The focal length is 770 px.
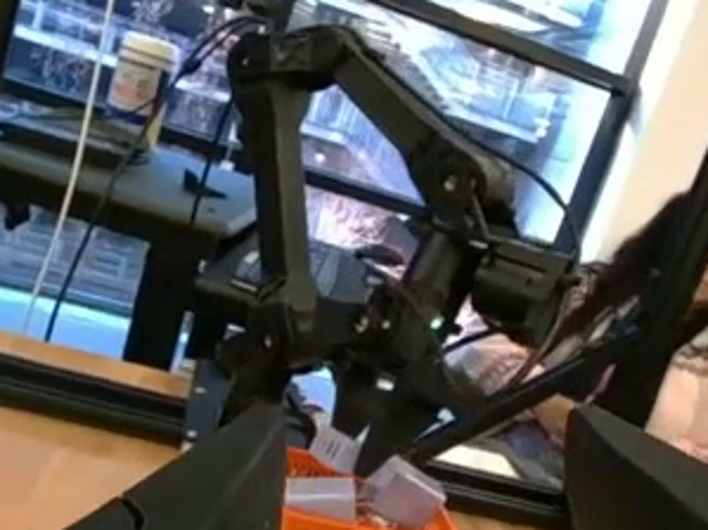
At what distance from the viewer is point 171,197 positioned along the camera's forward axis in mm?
1188

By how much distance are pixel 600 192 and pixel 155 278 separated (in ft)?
9.687

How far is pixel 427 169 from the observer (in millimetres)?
654

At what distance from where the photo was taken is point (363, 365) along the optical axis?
2.091 feet

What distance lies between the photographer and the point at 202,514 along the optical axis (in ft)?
0.230

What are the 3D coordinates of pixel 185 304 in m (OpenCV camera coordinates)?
(-0.249, 0.059, 1.136)

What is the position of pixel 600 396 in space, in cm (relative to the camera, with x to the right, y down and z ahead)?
(25.9, 13.9, 79.9)

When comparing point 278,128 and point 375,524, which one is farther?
point 278,128

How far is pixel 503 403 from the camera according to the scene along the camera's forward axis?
28.90 inches

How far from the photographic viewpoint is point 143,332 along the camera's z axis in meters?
1.144

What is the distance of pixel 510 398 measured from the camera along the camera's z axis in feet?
2.426

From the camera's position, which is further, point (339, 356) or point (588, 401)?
point (588, 401)

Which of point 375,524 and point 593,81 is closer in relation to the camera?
point 375,524

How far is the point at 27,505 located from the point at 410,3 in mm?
3317

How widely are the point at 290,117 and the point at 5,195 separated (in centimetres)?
59.5

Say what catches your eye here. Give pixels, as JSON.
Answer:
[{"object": "person", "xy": [702, 332]}]

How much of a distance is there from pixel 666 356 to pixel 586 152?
121.31 inches

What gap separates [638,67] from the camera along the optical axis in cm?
358.8
